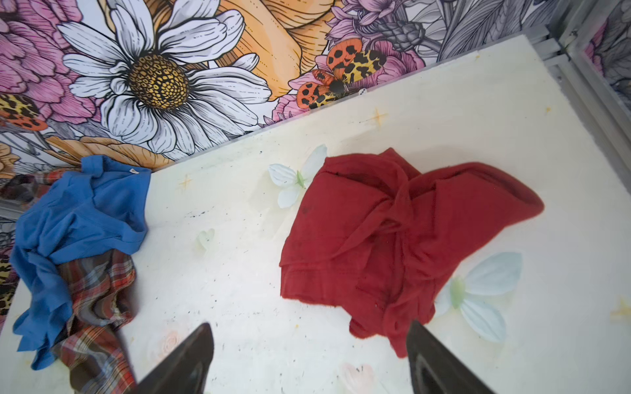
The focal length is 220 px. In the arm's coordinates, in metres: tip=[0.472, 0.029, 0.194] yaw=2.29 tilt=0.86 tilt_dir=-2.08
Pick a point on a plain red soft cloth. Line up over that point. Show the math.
Plain red soft cloth: at (388, 225)
Going straight down, the gripper lands at: (359, 308)
Offset right in the picture ~ 0.038 m
Offset up in the picture ~ 0.069 m
Picture right, in the arm's axes = (cos(yaw), sin(yaw)) = (cos(2.29), sin(2.29)) = (-0.659, 0.752)
Picture up, in the arm's axes = (-sin(yaw), cos(yaw)) = (-0.752, -0.659)
Move = offset right * picture right + offset up * picture up = 0.038 * (-0.659, 0.752) + 0.069 * (-0.752, -0.659) = (-0.077, -0.017) m
Target = tip + move = (0.472, 0.029) + (-0.077, -0.017) = (0.395, 0.012) m
Length of the move = sqrt((-0.077)**2 + (-0.017)**2) = 0.079 m
Already lined up (within 0.02 m)? 0.079 >= 0.02, so no
